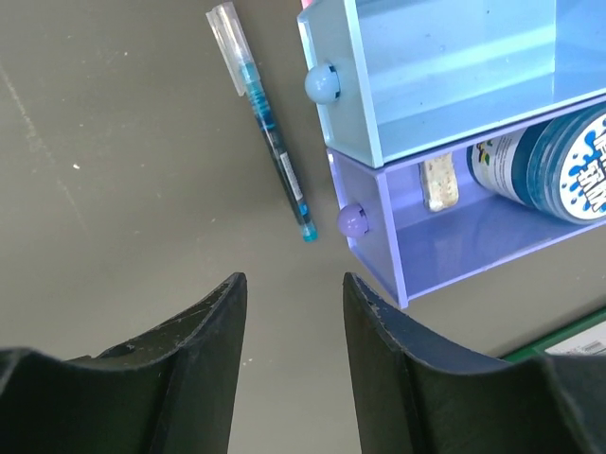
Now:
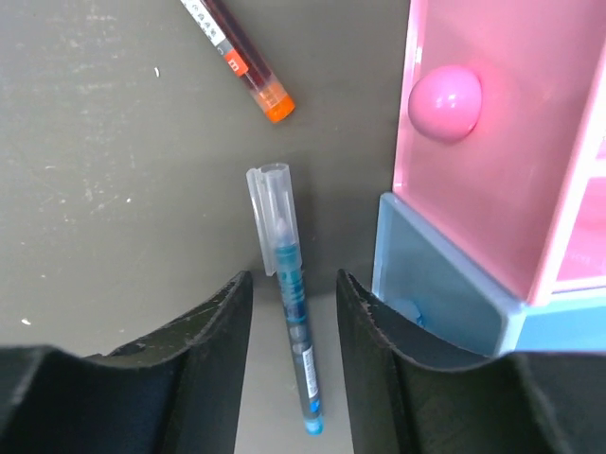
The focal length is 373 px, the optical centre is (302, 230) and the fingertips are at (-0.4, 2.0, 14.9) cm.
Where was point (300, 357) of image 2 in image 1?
[280, 161]
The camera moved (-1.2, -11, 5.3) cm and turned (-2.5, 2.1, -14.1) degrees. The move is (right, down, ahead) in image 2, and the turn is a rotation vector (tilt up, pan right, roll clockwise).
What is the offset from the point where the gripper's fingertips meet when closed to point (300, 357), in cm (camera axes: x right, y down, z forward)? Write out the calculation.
Match in image 1: (280, 161)
Lens distortion: small
Corrected for the turn = (280, 161) rotated by (2.5, -2.1, 14.1) degrees = (286, 139)
Parallax in y = 139 - 357 = -218 px
Pixels from centre = 139 - 230 = -91 px
Depth = (focal length × move down - pixels from centre × move ahead) / parallax = (373 × (-11) - (-91) × 5.3) / (-218) = (-4103 - (-482.3)) / (-218) = -3620.7 / (-218) = 16.6 cm
Right of the camera = (x - centre x) × depth / focal length = (300 - 302) × 16.6 / 373 = -0.1 cm
Down from the camera = (y - centre y) × depth / focal length = (357 - 230) × 16.6 / 373 = 5.7 cm
Offset = (right, down, depth) - fingertips = (-0.1, 5.7, 16.6) - (-0.4, 2.0, 14.9) = (0.3, 3.7, 1.7) cm
Would the fingertips close on that exact spot? no
